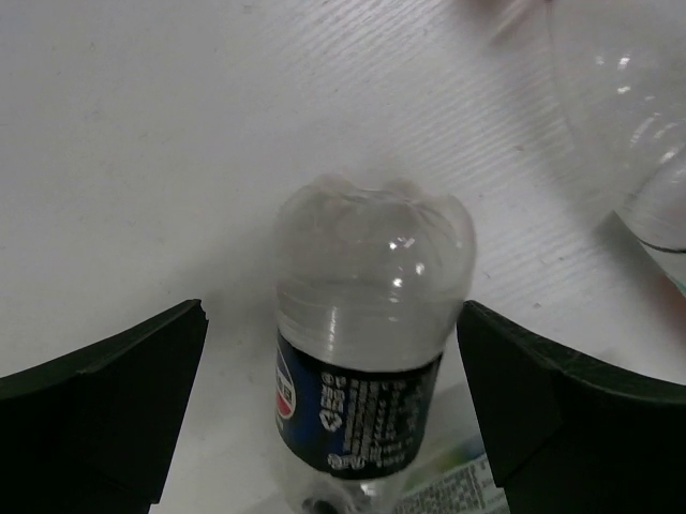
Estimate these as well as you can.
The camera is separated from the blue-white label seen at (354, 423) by 12.6 cm.
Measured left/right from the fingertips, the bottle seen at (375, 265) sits 1.5 cm to the right.
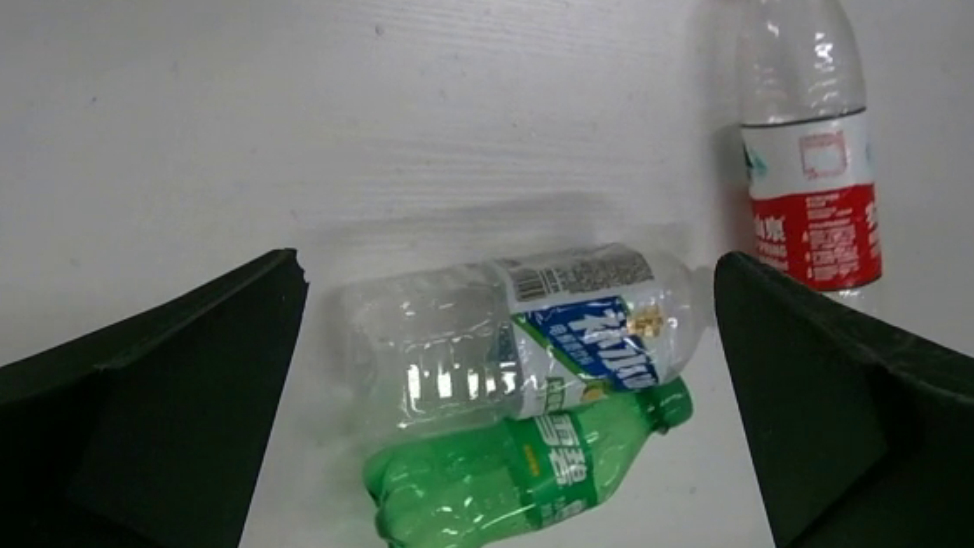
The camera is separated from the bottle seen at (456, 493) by 30.1 cm.
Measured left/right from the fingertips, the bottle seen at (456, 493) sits 2.8 cm to the left.
